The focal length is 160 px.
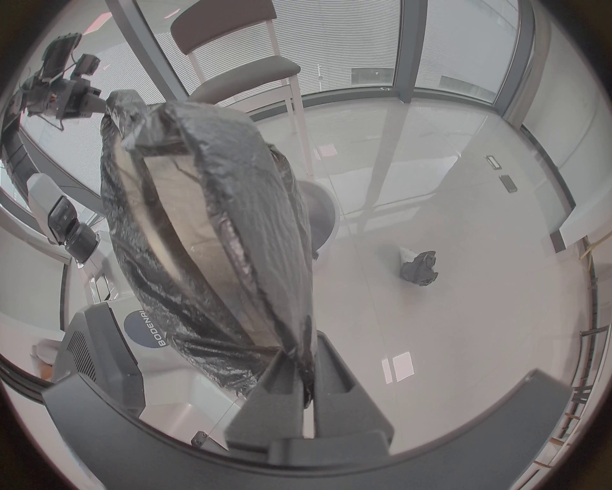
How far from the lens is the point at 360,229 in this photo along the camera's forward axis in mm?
589

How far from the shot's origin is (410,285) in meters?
0.495

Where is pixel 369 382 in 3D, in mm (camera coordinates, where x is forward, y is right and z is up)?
(410, 204, -436)

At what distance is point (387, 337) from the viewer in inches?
17.82

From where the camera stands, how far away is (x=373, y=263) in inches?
21.24

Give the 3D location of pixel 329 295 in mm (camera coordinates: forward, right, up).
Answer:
(525, 78, -167)

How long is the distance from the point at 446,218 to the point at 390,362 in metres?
0.590

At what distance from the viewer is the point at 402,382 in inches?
15.31

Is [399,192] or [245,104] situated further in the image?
[399,192]

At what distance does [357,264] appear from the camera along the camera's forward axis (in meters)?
0.547

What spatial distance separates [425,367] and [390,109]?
4.649 ft

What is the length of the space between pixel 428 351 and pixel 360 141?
968 millimetres

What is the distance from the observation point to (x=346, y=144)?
75.5 centimetres

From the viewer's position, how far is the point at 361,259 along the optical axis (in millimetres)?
550

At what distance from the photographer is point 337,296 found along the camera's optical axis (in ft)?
1.710

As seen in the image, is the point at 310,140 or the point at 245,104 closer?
the point at 245,104

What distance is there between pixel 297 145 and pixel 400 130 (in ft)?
2.011

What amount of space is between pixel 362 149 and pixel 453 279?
705mm

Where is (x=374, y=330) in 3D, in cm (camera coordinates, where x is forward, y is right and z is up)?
(46.7, 21.7, -27.2)

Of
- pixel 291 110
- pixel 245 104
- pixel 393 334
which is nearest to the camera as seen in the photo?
pixel 245 104

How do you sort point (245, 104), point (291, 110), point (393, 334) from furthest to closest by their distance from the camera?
point (291, 110) > point (393, 334) > point (245, 104)

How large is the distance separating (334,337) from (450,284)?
0.460 meters

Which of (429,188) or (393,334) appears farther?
(429,188)
